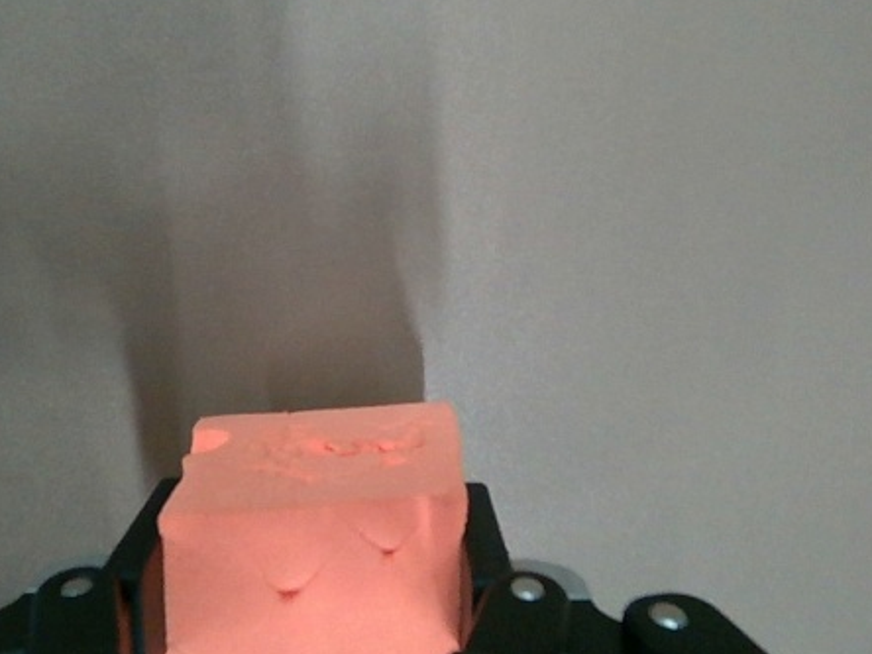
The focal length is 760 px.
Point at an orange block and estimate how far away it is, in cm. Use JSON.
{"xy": [309, 523], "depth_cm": 13.0}
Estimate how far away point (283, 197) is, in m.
0.190
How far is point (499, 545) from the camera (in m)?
0.133
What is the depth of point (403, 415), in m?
0.172
